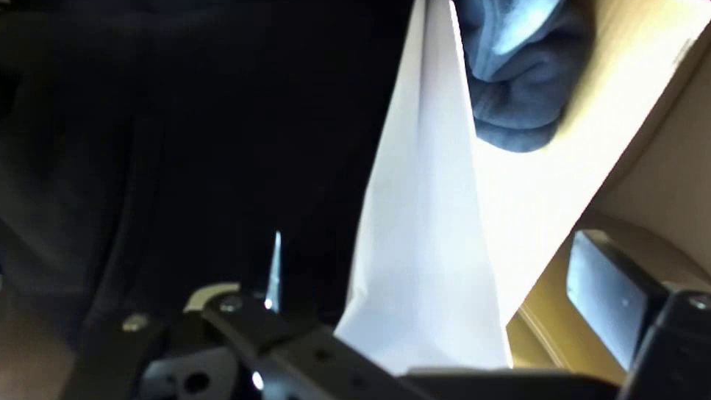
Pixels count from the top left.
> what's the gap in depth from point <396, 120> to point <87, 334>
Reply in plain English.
Approximately 6 centimeters.
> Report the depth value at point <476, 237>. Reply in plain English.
It's roughly 20 centimeters from the lens.
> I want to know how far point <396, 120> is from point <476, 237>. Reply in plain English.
Roughly 6 centimeters in a straight line.
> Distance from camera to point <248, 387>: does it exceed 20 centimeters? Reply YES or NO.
NO
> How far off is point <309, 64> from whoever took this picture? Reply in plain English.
The depth is 28 centimeters.
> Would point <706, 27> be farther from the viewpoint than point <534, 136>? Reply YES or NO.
YES
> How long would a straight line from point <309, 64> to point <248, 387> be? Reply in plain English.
approx 20 centimeters
